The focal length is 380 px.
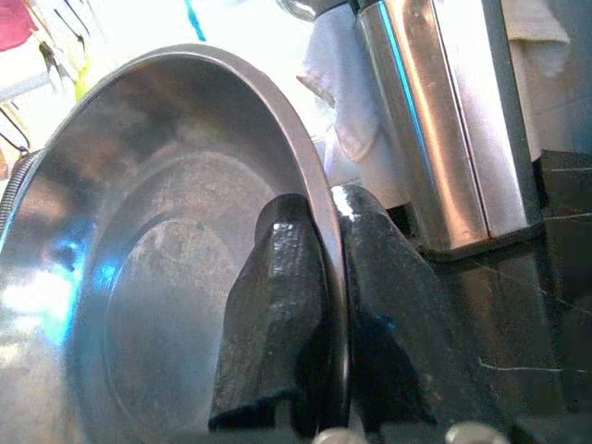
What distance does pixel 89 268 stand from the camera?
17.2 centimetres

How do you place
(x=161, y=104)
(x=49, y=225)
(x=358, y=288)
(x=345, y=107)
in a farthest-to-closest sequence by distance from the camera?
(x=345, y=107) → (x=49, y=225) → (x=161, y=104) → (x=358, y=288)

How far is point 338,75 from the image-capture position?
0.378 metres

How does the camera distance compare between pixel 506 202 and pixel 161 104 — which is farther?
pixel 506 202

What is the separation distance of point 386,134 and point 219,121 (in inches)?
10.39

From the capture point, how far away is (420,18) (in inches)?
11.14

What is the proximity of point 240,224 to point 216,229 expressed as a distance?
1.2 cm

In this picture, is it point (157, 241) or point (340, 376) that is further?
point (157, 241)

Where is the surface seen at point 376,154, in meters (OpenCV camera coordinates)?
(0.087, -0.064, 0.387)

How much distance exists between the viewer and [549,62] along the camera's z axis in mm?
305

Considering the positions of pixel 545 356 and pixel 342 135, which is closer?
pixel 545 356

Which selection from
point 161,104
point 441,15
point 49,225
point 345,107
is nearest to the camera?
point 161,104

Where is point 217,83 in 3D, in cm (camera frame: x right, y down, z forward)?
(-2.4, -4.0, 11.3)

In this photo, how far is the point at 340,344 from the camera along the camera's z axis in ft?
0.207

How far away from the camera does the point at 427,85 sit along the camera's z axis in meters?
0.295

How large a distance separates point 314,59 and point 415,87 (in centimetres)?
13.1

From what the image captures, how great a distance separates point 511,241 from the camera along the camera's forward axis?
303mm

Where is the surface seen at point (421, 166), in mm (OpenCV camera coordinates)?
(111, -42, 320)

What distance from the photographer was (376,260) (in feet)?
0.206

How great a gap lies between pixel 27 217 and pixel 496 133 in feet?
1.028

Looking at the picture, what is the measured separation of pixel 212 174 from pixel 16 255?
106 millimetres

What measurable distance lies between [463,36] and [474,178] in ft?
0.362

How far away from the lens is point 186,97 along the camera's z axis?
0.429 feet
